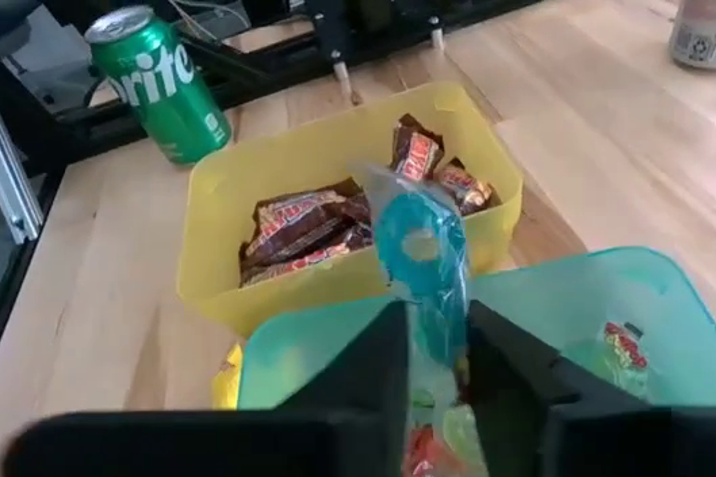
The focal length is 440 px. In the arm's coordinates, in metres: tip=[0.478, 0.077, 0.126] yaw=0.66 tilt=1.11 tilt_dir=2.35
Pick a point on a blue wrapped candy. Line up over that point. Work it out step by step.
Blue wrapped candy: at (421, 250)
Going straight down, the gripper lands at: (440, 317)
Gap right in the picture ≈ -0.001 m
Gap up in the picture ≈ 0.006 m
Picture right, in the arm's axes = (cos(yaw), sin(yaw)) = (cos(0.66), sin(0.66)) = (0.790, 0.613)
Picture up, in the arm's axes = (-sin(yaw), cos(yaw)) = (-0.613, 0.790)
Move = gap right × picture right + gap up × picture up = -0.001 × (0.790, 0.613) + 0.006 × (-0.613, 0.790) = (-0.004, 0.004) m
Target = tip + move = (0.478, 0.077) + (-0.004, 0.004) = (0.474, 0.081) m
Length of the move = √((-0.004)² + 0.004²) = 0.006 m
Lined up before moving (within 0.02 m)? 0.006 < 0.02, so yes
